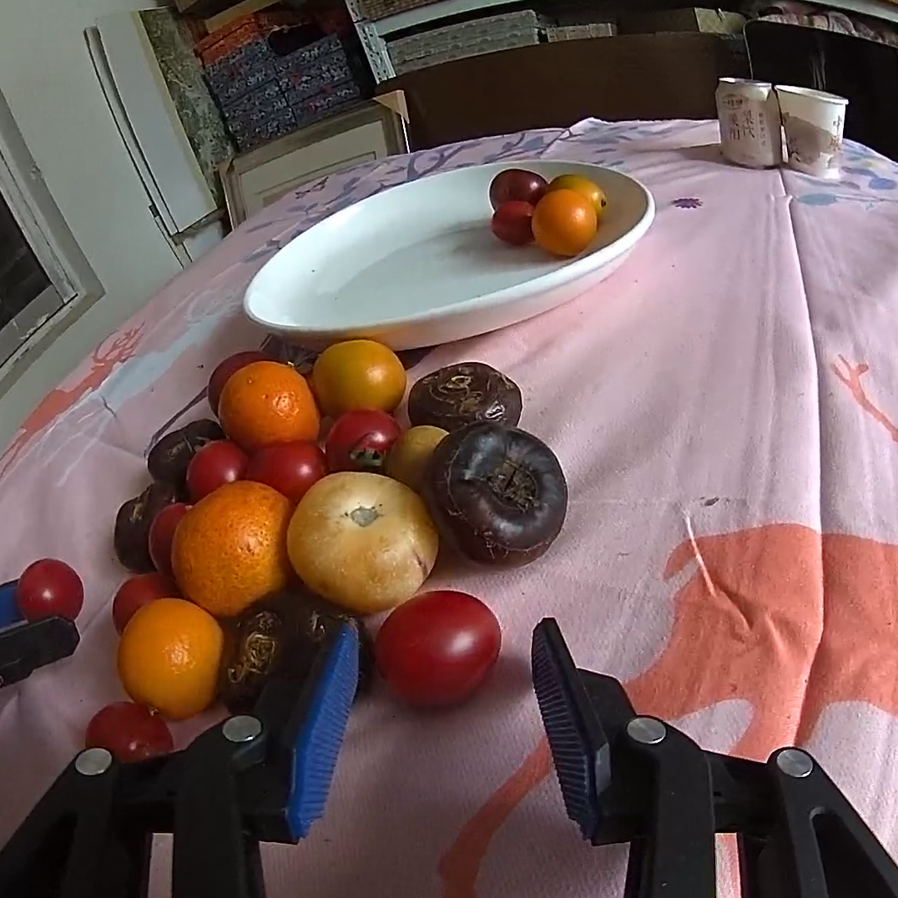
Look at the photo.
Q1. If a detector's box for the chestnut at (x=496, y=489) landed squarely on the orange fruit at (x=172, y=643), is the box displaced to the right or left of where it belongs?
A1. left

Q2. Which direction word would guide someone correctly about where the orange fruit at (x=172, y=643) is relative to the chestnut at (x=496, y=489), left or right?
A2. left

